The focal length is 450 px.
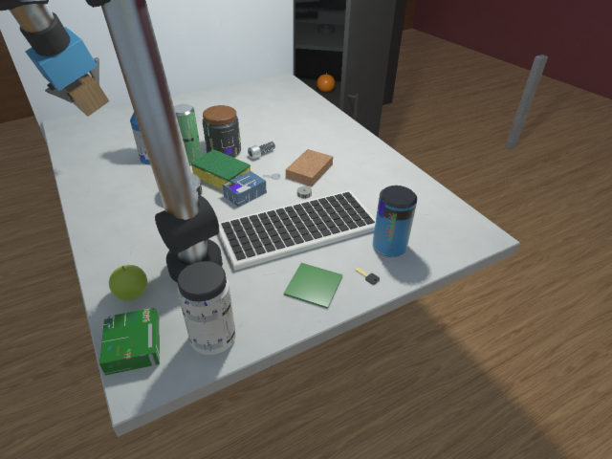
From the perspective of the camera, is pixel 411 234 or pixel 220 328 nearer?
pixel 220 328

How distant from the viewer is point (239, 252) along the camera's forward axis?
82.0cm

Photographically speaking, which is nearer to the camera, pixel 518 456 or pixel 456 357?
pixel 518 456

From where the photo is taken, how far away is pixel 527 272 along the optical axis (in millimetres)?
1716

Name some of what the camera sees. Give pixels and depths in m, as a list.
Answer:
- jar (222, 130): 1.039 m
- sponge (218, 168): 0.996 m
- box (309, 167): 1.027 m

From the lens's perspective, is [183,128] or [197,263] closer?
[197,263]

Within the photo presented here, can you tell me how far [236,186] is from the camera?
950 mm

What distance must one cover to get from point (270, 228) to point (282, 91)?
682 mm

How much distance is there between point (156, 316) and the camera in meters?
0.697

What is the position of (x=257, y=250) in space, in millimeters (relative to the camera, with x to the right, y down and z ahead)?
(-88, 38, 827)

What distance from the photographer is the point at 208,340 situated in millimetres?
646

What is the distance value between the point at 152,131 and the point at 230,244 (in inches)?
10.75

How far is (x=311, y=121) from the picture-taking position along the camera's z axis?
4.108ft

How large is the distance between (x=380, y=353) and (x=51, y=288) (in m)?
1.179

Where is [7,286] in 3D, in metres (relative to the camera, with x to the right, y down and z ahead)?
(-1.076, 0.205, 1.624)

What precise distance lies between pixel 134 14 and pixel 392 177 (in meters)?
0.655

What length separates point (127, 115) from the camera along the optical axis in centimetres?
126.8

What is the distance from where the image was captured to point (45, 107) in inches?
48.05
